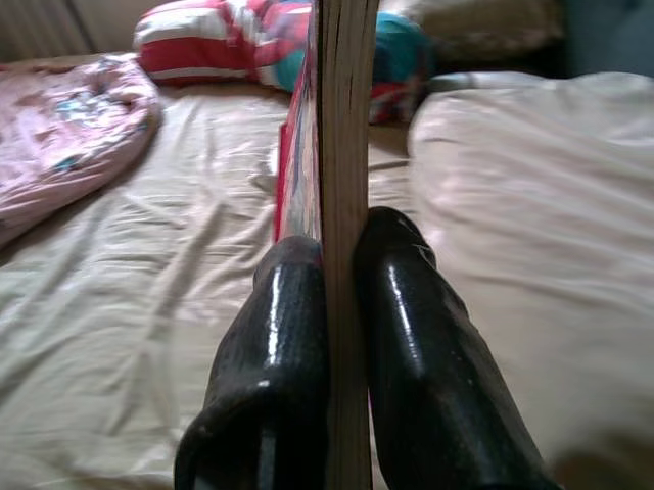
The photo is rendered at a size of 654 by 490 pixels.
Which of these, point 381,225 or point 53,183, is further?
point 53,183

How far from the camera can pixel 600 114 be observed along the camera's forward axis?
481mm

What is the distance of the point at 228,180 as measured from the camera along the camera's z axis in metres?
0.671

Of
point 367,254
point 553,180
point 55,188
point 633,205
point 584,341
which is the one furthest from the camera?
point 55,188

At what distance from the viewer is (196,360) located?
41.4 centimetres

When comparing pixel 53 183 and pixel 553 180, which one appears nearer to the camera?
pixel 553 180

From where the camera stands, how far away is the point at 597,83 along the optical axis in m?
0.539

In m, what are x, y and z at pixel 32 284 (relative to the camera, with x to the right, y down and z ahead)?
(-0.378, 0.058, 0.525)

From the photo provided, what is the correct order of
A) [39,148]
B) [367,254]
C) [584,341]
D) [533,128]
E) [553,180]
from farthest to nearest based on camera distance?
1. [39,148]
2. [533,128]
3. [553,180]
4. [584,341]
5. [367,254]

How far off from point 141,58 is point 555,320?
1.030m

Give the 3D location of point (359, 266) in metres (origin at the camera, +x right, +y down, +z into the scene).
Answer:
(0.007, 0.005, 0.077)

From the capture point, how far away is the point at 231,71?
2.997ft

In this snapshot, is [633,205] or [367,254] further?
[633,205]

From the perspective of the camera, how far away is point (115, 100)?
907 mm

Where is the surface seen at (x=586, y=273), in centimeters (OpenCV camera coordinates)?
(20.6, 2.6, 31.7)

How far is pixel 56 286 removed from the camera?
1.705 feet

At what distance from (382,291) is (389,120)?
0.697m

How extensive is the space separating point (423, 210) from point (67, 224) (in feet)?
1.731

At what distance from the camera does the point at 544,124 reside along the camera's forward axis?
48.7 cm

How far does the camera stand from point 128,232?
1.946ft

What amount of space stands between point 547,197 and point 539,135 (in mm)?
119

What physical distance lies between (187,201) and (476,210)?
1.417 ft

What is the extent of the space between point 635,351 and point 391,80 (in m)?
0.533
